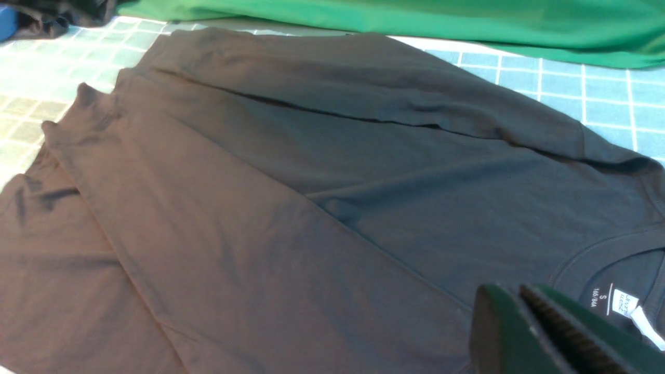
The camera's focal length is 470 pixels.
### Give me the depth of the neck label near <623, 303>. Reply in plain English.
The camera is 0.387 meters from the neck label near <623, 303>.

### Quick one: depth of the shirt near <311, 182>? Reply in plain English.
The depth is 0.489 meters.

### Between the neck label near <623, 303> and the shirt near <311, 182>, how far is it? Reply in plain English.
My estimate is 0.299 meters.

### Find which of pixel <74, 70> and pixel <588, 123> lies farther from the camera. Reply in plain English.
Pixel <74, 70> is further.

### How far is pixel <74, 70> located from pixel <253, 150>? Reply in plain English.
About 0.361 meters apart.

